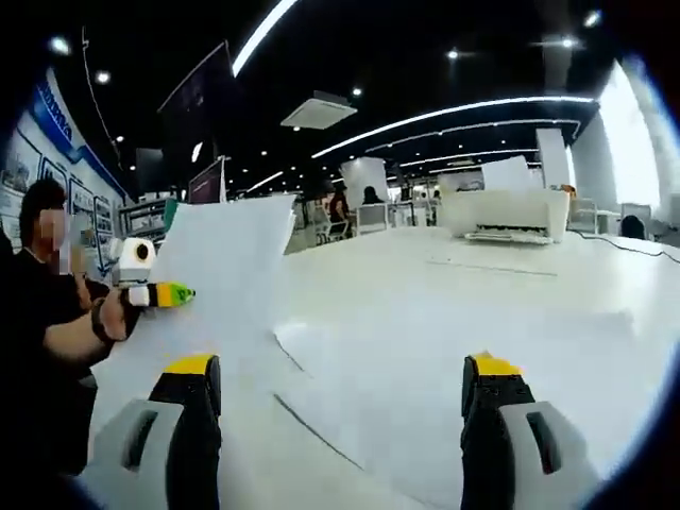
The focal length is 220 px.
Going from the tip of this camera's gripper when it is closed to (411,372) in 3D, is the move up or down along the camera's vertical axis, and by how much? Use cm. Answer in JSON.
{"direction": "down", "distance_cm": 3.2}

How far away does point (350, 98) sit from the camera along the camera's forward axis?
3.009 m

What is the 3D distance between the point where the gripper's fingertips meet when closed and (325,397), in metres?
0.048

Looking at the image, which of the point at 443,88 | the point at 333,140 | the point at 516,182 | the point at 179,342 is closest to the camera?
the point at 179,342

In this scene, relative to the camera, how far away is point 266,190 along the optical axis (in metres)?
5.131

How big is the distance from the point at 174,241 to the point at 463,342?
1.213 feet

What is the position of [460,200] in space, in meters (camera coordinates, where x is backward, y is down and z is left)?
(-0.602, -0.177, -0.367)

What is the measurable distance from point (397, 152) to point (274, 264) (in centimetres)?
579.9

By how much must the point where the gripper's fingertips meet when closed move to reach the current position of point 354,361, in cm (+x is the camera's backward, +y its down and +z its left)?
(-4.6, 3.2, 0.0)

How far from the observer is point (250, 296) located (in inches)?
8.22

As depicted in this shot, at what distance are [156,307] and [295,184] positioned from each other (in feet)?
17.397

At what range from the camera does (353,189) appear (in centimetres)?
539.7

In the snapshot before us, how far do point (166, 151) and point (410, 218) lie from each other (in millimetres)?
3614

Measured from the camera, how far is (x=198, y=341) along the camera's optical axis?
0.189m

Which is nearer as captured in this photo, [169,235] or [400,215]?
[169,235]

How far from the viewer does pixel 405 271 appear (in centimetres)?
40.5

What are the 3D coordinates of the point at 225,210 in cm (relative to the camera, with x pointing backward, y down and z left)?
(-25.8, -6.1, 14.8)

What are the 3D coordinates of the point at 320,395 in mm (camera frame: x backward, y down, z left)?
(-137, 98, 15)

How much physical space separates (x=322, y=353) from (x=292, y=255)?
55.8cm

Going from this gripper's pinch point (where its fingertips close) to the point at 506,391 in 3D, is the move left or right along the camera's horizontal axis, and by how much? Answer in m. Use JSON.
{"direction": "right", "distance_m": 0.049}

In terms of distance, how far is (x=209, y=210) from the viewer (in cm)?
26.5

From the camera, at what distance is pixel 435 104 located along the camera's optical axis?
3.153m

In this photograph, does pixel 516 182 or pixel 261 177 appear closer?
pixel 516 182

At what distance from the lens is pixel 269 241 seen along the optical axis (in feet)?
0.744

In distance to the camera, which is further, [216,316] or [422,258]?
[422,258]

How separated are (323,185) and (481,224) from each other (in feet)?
15.946

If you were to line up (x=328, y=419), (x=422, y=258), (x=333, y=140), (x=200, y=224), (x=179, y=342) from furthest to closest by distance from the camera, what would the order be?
(x=333, y=140)
(x=422, y=258)
(x=200, y=224)
(x=179, y=342)
(x=328, y=419)
